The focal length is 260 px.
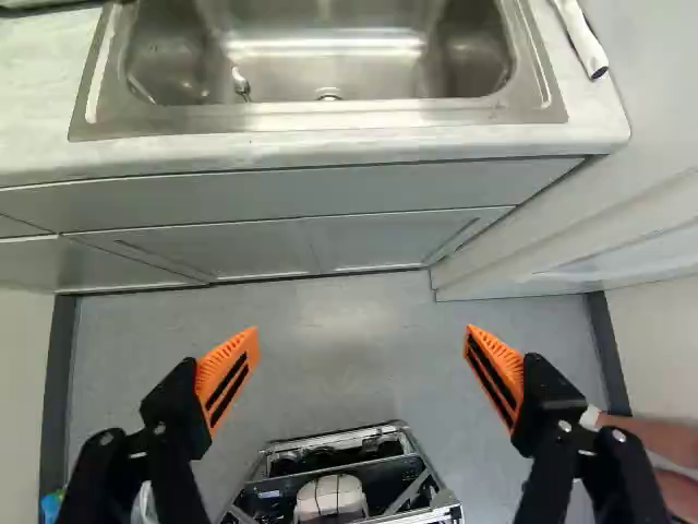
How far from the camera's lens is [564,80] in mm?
355

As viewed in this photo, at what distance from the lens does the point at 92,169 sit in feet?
1.017

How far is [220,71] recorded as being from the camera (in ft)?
1.764

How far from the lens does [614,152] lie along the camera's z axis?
0.341 metres

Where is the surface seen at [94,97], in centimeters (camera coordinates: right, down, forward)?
(-32.9, -21.6, 31.2)

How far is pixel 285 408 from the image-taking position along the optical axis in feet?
3.151

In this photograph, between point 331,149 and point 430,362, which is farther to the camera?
point 430,362

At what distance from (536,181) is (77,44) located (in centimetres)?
69.7

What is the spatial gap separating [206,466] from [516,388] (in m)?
1.179

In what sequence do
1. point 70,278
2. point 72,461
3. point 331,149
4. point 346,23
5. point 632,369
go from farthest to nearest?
point 632,369, point 72,461, point 70,278, point 346,23, point 331,149

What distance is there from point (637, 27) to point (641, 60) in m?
0.044

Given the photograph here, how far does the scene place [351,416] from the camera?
0.973 m

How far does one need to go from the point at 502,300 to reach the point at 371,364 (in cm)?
61.6

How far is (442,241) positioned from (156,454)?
722mm

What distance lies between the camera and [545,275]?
57.7 centimetres

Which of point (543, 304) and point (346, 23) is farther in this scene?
point (543, 304)

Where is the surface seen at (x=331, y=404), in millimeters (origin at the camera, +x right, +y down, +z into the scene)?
(-103, 499, 976)

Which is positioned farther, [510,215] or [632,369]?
[632,369]

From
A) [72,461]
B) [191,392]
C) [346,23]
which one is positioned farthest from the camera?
[72,461]

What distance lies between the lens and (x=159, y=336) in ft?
3.193

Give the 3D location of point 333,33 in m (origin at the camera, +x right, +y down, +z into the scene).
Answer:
(-0.054, -0.510, 0.552)

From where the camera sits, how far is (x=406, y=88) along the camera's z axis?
0.565 m

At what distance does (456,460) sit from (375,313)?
0.621m
